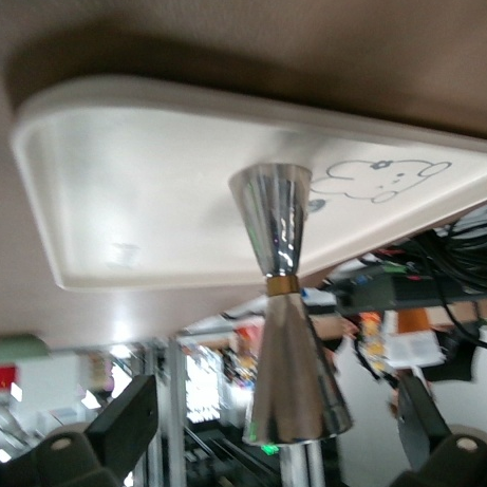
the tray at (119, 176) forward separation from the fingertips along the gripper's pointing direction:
2cm
